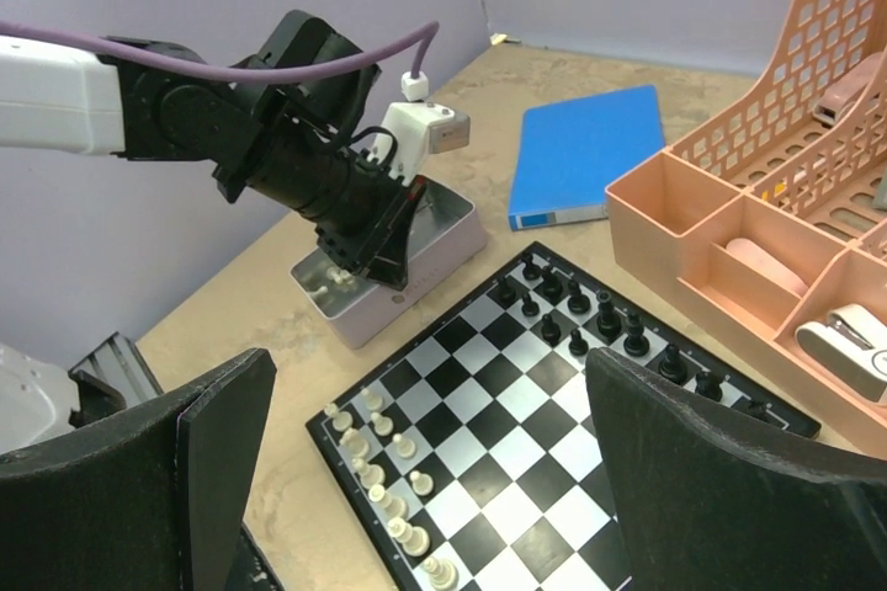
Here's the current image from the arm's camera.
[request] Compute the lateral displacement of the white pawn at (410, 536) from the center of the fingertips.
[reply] Left 0.014 m.
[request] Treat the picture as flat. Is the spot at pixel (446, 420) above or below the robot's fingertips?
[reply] Below.
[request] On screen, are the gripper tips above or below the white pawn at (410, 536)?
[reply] Above.
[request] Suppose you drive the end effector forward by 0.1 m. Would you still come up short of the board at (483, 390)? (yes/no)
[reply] Yes.
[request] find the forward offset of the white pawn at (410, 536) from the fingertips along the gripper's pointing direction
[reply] 0.021 m.
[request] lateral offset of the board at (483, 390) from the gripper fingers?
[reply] Right 0.043 m.
